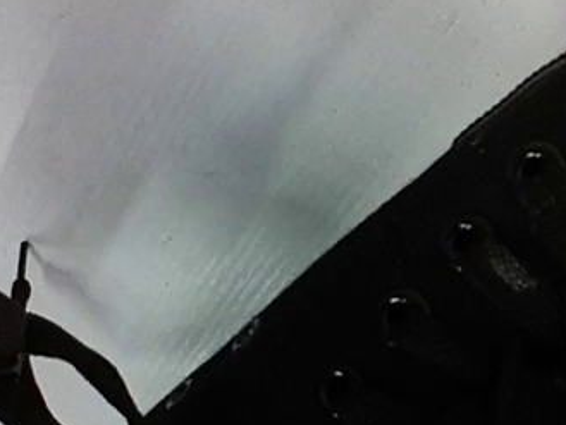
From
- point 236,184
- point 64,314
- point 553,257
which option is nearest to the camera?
point 553,257

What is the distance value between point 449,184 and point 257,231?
73mm

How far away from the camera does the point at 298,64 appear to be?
0.156 meters

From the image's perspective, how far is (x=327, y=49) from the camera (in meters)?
0.152

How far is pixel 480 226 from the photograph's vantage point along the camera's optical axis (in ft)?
0.298

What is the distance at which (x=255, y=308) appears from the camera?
0.528 ft

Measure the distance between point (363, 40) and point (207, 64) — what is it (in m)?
0.048

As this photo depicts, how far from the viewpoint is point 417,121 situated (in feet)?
0.461

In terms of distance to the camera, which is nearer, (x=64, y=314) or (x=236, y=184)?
(x=236, y=184)

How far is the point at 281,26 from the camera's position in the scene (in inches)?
6.24

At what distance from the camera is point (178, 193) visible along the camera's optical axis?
0.569ft

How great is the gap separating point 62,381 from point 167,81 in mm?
111

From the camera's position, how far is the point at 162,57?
0.177 m

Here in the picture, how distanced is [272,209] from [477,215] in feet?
0.244

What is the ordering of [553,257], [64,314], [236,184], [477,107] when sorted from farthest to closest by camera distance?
1. [64,314]
2. [236,184]
3. [477,107]
4. [553,257]

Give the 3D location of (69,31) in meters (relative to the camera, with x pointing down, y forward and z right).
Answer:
(-0.065, 0.198, -0.077)

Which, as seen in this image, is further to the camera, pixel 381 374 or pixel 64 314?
pixel 64 314

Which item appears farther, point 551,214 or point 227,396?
point 227,396

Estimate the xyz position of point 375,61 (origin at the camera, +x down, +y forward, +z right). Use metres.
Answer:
(-0.039, 0.146, 0.023)

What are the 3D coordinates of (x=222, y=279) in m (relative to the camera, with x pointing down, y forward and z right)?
(0.019, 0.166, -0.017)

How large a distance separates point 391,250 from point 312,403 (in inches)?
1.18

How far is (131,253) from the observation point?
182 millimetres

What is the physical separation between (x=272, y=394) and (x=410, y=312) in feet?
0.096
